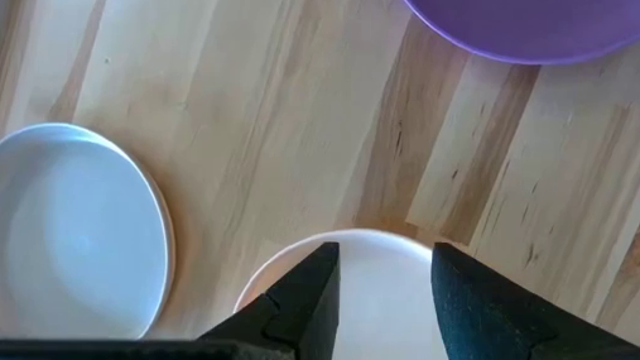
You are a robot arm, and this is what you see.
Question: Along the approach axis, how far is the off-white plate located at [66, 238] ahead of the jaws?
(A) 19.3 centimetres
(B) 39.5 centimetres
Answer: (A)

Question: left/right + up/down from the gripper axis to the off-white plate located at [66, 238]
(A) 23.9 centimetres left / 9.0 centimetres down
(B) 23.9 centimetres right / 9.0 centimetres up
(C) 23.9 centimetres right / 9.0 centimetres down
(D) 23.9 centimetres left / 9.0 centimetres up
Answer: (A)

